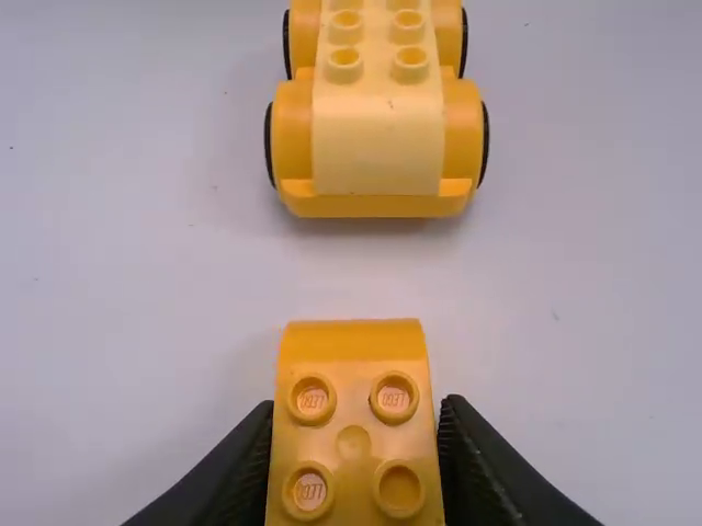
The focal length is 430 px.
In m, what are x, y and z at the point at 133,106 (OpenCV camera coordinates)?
(-0.086, -0.060, 0.160)

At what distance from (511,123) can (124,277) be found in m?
0.138

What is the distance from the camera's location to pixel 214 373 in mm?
110

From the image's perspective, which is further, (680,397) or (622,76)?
(622,76)

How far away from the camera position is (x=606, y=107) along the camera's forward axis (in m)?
0.157

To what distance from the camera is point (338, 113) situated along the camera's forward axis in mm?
104

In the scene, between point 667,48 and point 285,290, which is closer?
point 285,290

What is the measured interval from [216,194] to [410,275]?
2.69 inches

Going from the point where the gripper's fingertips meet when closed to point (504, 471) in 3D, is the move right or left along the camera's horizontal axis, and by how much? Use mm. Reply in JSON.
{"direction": "right", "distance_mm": 20}

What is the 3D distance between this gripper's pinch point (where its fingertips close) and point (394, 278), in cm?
4.3

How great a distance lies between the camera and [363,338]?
94 mm

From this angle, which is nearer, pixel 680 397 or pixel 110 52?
pixel 680 397

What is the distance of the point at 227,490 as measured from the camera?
0.059m

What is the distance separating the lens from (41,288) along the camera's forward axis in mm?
122

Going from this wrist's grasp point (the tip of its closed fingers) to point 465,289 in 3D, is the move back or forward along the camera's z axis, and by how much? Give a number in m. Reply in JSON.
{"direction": "forward", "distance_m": 0.026}

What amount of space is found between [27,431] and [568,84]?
0.670 feet

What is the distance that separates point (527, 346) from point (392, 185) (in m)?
0.055

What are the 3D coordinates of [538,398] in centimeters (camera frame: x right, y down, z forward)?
(4.4, 3.3, 10.6)

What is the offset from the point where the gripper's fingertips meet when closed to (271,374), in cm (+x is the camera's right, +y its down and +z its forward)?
(-2.3, -0.7, 1.5)

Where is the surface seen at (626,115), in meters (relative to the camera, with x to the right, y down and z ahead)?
(0.097, -0.055, 0.155)

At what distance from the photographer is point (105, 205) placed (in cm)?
13.7

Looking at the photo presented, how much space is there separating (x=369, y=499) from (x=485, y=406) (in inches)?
1.59

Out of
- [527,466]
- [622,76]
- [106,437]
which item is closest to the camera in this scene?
[527,466]

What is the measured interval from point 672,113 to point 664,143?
0.017 m

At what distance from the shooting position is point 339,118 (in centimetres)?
10.5

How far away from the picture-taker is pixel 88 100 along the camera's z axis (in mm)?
162

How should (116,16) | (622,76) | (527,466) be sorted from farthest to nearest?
(116,16)
(622,76)
(527,466)
